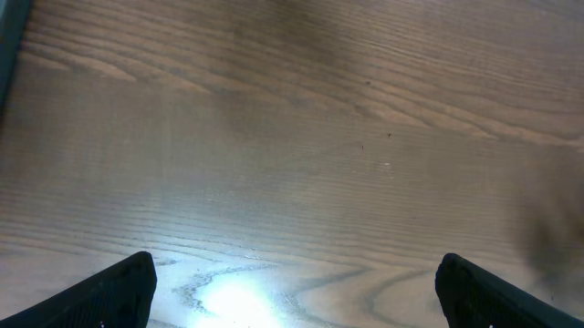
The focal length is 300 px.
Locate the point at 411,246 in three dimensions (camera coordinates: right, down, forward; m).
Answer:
(0.145, 0.102, 0.368)

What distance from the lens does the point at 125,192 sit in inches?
11.84

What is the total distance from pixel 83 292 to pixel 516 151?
1.610ft

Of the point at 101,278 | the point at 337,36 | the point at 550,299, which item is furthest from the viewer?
the point at 550,299

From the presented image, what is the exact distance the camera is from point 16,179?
11.05 inches

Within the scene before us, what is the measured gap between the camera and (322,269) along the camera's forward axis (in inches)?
13.54

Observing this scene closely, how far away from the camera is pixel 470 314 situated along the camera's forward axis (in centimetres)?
7.9

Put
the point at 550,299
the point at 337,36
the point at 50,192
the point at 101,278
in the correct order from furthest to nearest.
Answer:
the point at 550,299 > the point at 337,36 > the point at 50,192 > the point at 101,278

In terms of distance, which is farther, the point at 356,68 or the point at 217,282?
the point at 356,68

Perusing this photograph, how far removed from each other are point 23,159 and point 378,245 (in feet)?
1.26

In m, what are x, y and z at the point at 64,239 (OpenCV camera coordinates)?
(-0.227, 0.073, 0.289)

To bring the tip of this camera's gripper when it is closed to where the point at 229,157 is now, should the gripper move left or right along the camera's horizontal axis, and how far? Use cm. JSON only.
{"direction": "left", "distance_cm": 7.0}

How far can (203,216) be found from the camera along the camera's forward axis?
1.039 ft

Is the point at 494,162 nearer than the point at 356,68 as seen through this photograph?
No

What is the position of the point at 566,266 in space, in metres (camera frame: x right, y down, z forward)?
(0.388, 0.145, 0.420)

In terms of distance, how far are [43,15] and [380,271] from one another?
45.2 cm

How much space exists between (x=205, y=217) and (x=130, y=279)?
0.24 m

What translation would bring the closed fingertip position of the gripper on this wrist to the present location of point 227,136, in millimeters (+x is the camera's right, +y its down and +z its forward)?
(-72, -65, 228)

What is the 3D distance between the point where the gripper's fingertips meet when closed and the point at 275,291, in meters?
0.26

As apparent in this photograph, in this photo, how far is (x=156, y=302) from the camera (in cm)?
30.6

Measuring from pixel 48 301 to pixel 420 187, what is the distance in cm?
37.3

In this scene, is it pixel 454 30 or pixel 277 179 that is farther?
pixel 454 30

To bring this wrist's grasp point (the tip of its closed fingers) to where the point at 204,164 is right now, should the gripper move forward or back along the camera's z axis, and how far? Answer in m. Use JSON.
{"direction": "forward", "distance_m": 0.222}

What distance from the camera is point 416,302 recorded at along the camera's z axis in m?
0.37

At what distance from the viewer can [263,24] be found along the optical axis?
0.33 metres

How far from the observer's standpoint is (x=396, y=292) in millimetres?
364

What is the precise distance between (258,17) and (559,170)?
462mm
